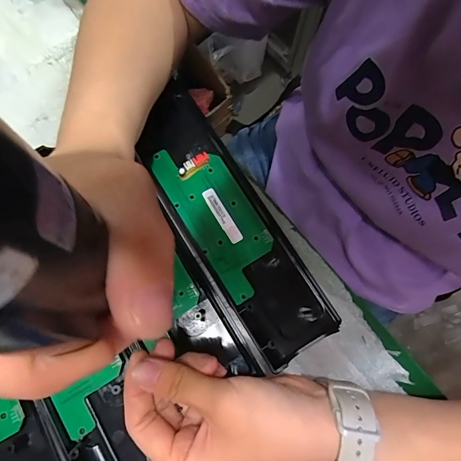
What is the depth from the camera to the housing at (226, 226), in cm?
28.7
